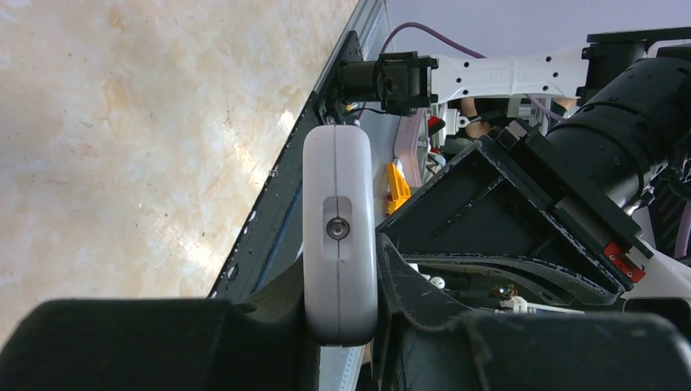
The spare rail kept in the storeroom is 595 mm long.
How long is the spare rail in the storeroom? 595 mm
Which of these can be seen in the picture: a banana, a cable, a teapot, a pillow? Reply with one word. Cable
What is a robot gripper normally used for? Grasping and holding objects
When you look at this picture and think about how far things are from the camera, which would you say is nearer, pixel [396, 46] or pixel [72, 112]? Looks like pixel [72, 112].
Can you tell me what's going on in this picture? A dark gripper is holding a slim white plastic object beside a marbled beige surface, with black and white robot arm parts on the right.
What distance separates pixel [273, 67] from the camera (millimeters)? Around 397mm.
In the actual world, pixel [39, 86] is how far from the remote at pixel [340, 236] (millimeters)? 215mm
